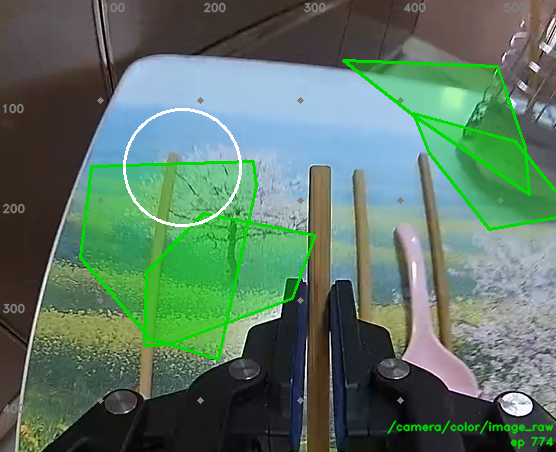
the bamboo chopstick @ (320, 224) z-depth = 134 millimetres
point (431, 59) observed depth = 1278 millimetres
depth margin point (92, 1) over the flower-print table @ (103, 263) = 46 millimetres
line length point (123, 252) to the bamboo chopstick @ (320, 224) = 169 millimetres
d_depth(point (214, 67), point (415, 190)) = 68 millimetres
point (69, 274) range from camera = 239 millimetres
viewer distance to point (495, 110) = 305 millimetres
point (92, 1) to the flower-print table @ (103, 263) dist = 236 millimetres
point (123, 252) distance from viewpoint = 254 millimetres
